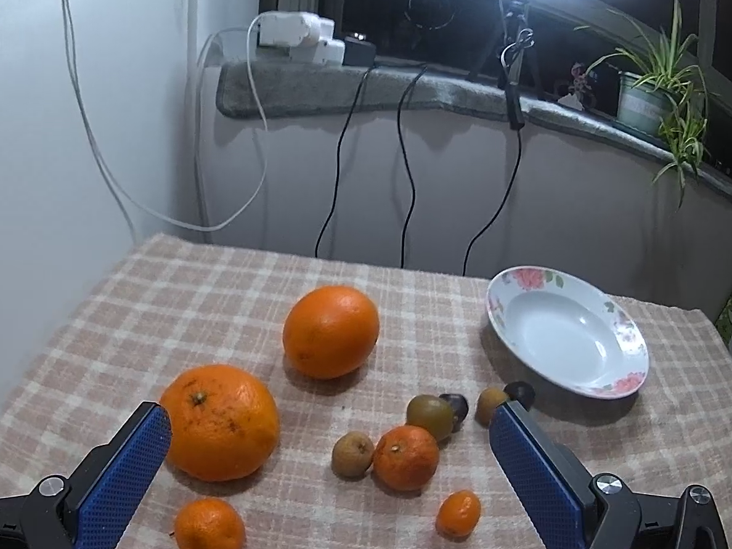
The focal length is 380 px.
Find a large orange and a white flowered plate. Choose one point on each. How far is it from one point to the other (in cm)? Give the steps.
Large orange: pixel (333, 326), depth ≈ 24.7 cm
White flowered plate: pixel (569, 331), depth ≈ 32.2 cm
Difference in the image plane ≈ 23.6 cm
Depth difference = 32.2 - 24.7 = 7.5 cm
Total distance = √(difference in the image plane² + depth difference²) = √(23.6² + 7.5²) = 24.8 cm
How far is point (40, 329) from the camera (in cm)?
26.1
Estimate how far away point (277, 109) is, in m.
0.48
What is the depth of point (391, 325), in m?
0.33
